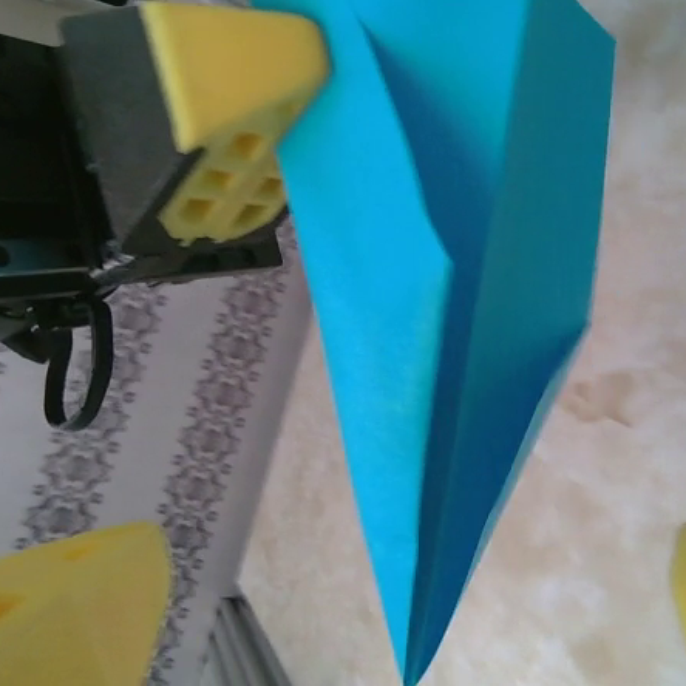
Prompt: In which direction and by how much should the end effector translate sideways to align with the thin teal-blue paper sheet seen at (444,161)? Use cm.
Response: Right 0.5 cm.

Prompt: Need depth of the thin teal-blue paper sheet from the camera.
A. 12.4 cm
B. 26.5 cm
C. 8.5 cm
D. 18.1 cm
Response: A.

